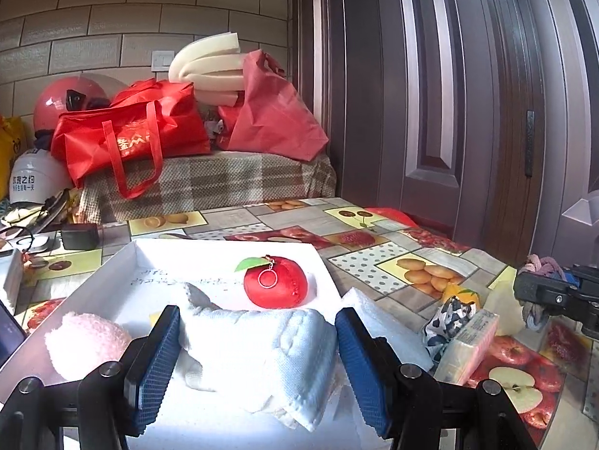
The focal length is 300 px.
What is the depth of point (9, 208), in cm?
61.8
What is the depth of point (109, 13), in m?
0.746
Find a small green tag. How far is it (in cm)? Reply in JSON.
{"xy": [253, 262], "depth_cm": 30.8}
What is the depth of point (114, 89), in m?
0.757
